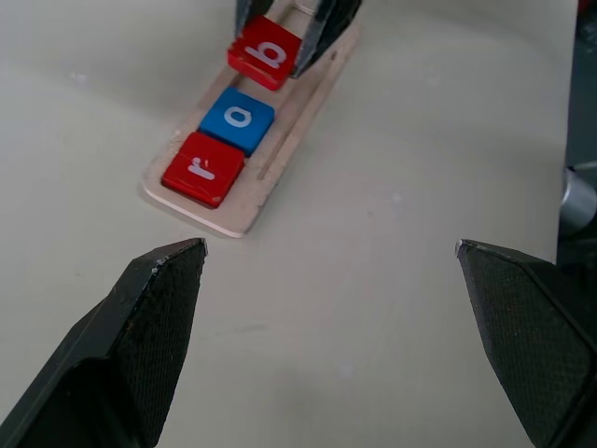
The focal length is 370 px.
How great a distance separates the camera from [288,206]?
0.182 metres

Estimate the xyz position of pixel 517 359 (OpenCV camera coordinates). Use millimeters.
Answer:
(45, 28, 74)

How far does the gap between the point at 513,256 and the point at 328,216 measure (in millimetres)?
110

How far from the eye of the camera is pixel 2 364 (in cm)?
13.5

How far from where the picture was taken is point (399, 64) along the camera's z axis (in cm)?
23.1

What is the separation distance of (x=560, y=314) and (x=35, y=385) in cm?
8.5

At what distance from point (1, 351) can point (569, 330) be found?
0.178 metres

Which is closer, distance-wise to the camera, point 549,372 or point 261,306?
point 549,372

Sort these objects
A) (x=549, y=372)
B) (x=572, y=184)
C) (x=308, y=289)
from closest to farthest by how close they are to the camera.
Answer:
1. (x=549, y=372)
2. (x=308, y=289)
3. (x=572, y=184)

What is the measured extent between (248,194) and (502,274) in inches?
4.84

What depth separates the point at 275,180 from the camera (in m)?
0.184

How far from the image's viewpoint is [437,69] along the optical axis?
0.770ft

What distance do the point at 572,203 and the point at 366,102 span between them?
25.8 centimetres

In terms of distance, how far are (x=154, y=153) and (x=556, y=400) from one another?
6.88 inches

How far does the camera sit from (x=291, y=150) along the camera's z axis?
0.192 meters

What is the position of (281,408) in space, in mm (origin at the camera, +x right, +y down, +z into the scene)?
(-7, 72, 143)

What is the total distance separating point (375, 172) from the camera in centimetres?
19.8

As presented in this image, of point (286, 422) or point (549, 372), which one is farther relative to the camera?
point (286, 422)

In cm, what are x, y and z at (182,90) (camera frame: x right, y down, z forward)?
(-6.1, -7.1, 19.3)

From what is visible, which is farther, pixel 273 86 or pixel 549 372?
pixel 273 86

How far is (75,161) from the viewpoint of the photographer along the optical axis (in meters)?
0.168

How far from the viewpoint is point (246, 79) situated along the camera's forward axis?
0.676 feet

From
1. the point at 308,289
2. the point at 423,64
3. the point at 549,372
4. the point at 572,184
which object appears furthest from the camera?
the point at 572,184
